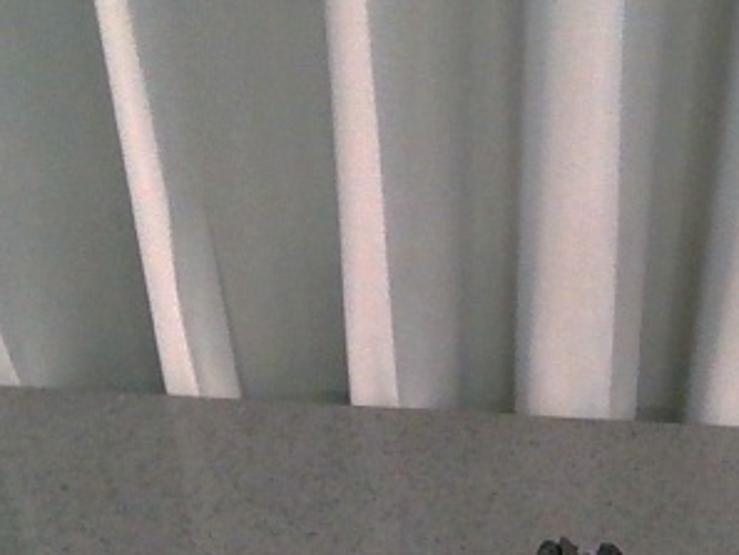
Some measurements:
Of pixel [73, 73] and pixel [595, 521], the lower depth value goes to pixel [595, 521].
Of pixel [658, 486] and pixel [60, 175], the lower depth value goes to pixel [658, 486].
The distance between the lens and pixel [386, 322] is 60 cm.
Pixel [128, 419] has a depth from the camera of 63 cm.
Pixel [359, 347] is at a depth of 62 cm.
The actual distance between pixel [60, 175] and pixel [658, 486] is close to 40 cm.
Taking depth into account, pixel [128, 419] and pixel [73, 73] are 21 cm apart.
The distance from pixel [386, 322] to pixel [595, 521] is 17 cm.
